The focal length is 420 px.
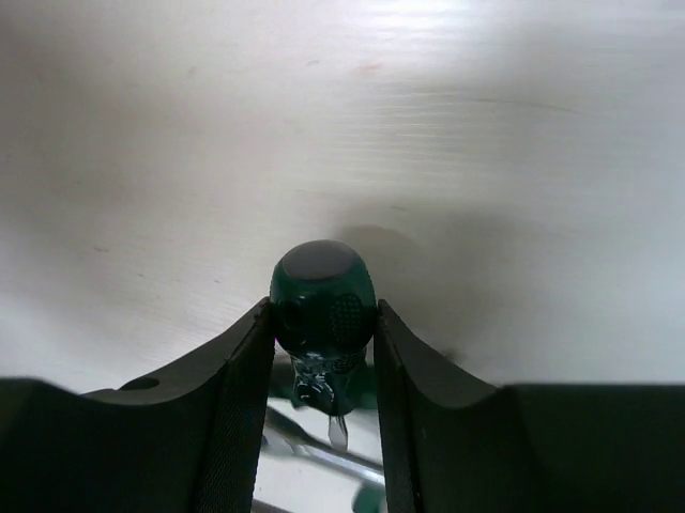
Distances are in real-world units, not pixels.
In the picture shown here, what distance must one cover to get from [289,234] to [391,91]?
0.069m

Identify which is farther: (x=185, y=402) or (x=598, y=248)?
(x=598, y=248)

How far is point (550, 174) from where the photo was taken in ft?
0.408

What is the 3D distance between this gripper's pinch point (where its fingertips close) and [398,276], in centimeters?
3.3

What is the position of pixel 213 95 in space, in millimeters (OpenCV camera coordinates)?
(-46, -60, 149)

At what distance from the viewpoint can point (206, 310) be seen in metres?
0.214

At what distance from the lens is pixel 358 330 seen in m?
0.127

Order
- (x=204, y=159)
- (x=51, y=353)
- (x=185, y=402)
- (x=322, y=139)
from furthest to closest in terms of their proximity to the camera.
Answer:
(x=51, y=353) > (x=204, y=159) > (x=322, y=139) > (x=185, y=402)

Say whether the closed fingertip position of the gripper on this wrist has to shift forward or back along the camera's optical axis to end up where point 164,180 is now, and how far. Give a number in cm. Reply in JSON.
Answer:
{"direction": "forward", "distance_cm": 2.8}

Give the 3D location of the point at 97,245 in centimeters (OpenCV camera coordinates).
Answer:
(-12.8, -0.9, 21.7)

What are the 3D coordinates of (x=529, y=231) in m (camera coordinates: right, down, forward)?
(0.061, -0.010, 0.136)

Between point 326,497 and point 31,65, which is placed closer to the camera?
point 31,65

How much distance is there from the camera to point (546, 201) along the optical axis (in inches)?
5.07

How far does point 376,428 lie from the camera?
217 millimetres

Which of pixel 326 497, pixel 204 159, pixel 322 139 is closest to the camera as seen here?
pixel 322 139

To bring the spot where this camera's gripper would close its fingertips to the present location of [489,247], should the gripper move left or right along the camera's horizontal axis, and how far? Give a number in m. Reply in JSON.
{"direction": "right", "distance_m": 0.057}

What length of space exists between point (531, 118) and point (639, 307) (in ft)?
0.240

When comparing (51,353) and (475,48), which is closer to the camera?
(475,48)

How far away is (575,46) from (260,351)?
0.375 ft

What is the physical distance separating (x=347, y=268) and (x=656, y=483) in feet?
0.332

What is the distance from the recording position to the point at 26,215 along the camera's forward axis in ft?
0.737

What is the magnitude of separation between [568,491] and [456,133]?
115 mm

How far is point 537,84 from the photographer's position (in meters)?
0.114

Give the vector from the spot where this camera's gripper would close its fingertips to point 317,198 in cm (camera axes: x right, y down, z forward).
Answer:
(-0.3, -4.1, 0.7)

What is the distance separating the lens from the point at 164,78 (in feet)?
0.499

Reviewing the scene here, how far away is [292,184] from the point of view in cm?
15.7

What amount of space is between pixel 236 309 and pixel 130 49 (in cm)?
11.7
